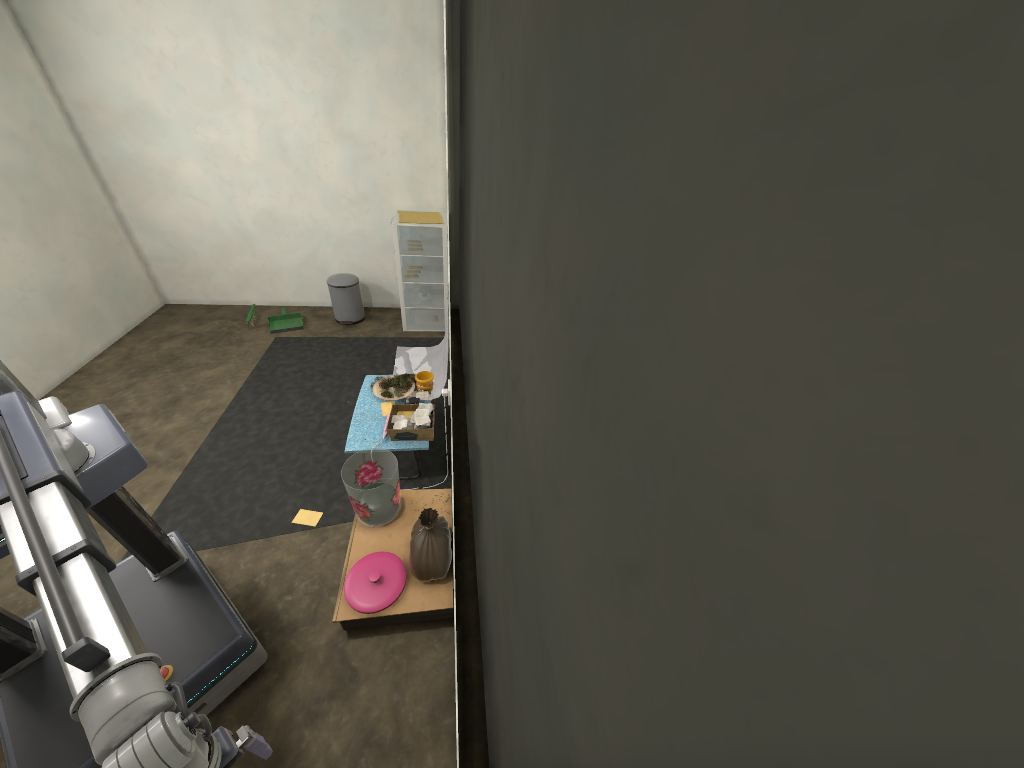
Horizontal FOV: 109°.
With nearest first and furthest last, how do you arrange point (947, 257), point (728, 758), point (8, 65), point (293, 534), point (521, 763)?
point (947, 257) < point (728, 758) < point (521, 763) < point (293, 534) < point (8, 65)

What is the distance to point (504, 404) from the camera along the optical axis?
0.692m

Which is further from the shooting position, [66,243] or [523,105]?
[66,243]

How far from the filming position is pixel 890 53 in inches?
3.29

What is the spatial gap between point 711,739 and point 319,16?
3.435 metres

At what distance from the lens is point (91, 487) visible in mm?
806

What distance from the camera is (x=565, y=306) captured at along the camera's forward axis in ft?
1.049

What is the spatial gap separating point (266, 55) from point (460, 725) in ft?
12.048

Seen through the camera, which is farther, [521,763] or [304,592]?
[304,592]

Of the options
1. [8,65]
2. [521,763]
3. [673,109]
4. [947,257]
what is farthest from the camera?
[8,65]

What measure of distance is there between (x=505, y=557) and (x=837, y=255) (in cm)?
72.8

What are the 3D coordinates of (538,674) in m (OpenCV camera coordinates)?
(0.032, 0.355, 0.449)

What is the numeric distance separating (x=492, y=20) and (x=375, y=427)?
1610 millimetres

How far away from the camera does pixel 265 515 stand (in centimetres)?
173.5

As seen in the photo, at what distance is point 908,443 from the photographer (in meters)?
0.082

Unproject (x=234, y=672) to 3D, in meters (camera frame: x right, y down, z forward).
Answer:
(-0.889, 0.925, 1.178)

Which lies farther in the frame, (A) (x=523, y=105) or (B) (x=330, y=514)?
(B) (x=330, y=514)

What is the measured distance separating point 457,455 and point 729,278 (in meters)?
2.085

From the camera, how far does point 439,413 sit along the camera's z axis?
2.389 m

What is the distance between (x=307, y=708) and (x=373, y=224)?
3023 mm

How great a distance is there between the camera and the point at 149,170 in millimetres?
2599

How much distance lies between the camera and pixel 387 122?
2621 mm

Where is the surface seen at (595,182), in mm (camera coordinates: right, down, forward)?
(57, -137, 251)
